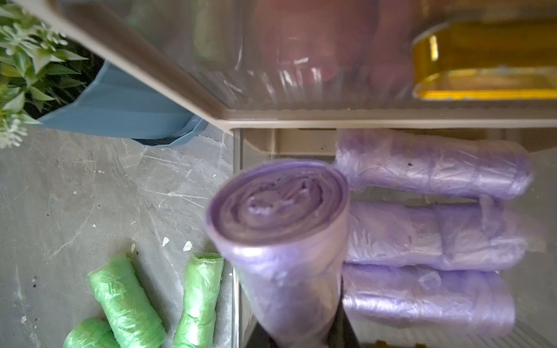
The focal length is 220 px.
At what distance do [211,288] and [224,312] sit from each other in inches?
1.83

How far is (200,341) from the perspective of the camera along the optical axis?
0.241 metres

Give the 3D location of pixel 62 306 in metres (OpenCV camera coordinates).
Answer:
(-0.273, 0.157, 0.308)

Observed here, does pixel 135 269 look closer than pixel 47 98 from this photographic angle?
No

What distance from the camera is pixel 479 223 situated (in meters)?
0.116

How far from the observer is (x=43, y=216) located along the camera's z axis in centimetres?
32.4

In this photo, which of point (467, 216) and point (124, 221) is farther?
point (124, 221)

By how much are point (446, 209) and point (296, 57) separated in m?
0.130

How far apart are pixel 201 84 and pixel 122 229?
29.6cm

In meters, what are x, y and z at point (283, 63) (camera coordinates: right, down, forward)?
(0.002, -0.029, 0.062)

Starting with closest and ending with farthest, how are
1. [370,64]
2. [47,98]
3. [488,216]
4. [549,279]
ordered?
[370,64] → [488,216] → [47,98] → [549,279]

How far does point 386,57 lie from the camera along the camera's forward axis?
56 mm

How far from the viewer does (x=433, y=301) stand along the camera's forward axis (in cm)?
12.3

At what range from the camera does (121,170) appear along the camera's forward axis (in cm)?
30.7

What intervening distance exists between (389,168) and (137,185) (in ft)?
0.994

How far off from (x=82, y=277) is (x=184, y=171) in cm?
18.3

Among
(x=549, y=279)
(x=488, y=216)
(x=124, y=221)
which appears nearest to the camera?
(x=488, y=216)

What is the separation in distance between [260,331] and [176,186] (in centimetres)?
25.4

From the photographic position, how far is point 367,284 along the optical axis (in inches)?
5.18

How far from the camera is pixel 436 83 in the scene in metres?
0.045

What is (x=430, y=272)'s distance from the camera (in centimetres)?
12.7

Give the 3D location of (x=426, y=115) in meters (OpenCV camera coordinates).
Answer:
(0.062, -0.023, 0.087)
